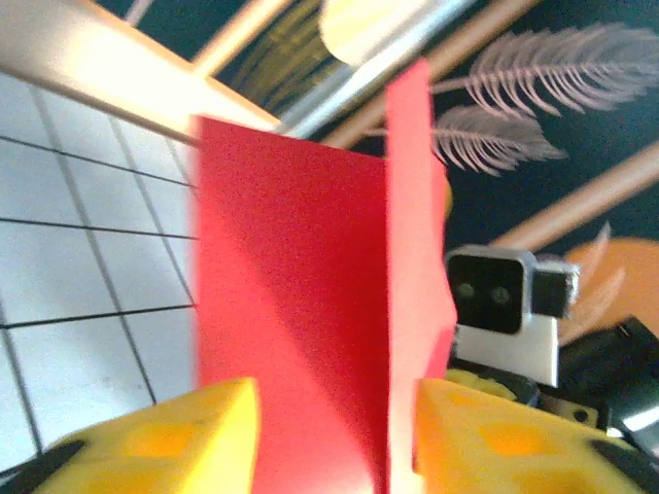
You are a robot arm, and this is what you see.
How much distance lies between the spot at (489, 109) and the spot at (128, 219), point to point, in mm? Approx. 605 mm
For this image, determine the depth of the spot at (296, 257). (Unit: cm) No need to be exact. Approx. 11 cm
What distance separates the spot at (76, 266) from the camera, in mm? Approx. 381 mm
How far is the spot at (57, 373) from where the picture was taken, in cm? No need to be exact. Approx. 31 cm
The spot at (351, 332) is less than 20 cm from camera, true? Yes
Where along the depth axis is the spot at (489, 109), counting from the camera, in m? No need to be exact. Approx. 0.71 m
